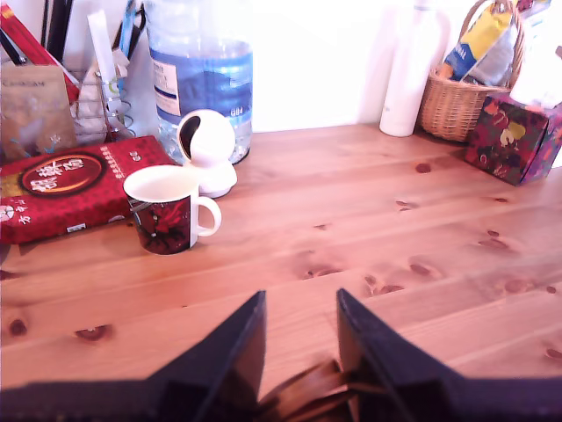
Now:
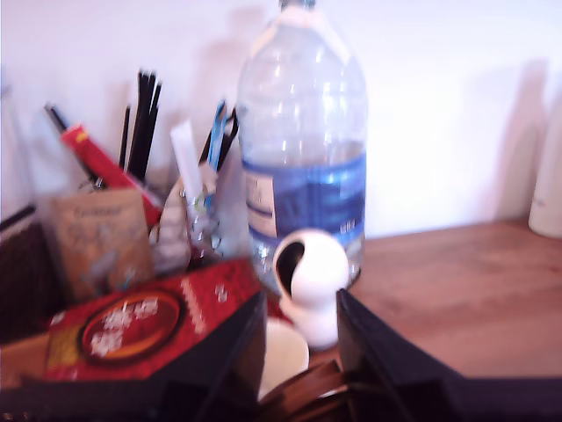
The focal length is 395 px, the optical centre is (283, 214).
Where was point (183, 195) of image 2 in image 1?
[99, 75]
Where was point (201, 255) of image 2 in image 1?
[116, 130]
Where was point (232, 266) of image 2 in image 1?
[143, 140]
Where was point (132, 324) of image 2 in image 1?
[63, 173]
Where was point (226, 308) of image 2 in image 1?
[140, 164]
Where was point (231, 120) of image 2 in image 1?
[139, 14]
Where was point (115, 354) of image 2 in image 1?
[52, 190]
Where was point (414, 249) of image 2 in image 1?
[292, 139]
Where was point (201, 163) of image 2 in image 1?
[114, 49]
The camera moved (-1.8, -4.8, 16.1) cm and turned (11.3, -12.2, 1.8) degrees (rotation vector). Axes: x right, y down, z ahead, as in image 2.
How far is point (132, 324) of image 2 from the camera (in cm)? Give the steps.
In image 1: (63, 173)
Lens distortion: small
Corrected for the turn = (63, 173) rotated by (-11.3, 12.2, -1.8) degrees = (163, 257)
Parallax in y = 257 - 324 = -67 px
Pixels from centre = 257 - 214 = 43 px
Depth = (focal length · move down - pixels from centre · move ahead) / parallax = (395 · (-4.8) - 43 · 16.1) / (-67) = (-1896 - 692.3) / (-67) = -2588.3 / (-67) = 38.6 cm
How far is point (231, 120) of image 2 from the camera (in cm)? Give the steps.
In image 1: (139, 14)
Lens distortion: small
Corrected for the turn = (139, 14) rotated by (-11.3, 12.2, -1.8) degrees = (231, 114)
Parallax in y = 114 - 120 = -6 px, too small to triangulate
Depth ≈ 47.4 cm
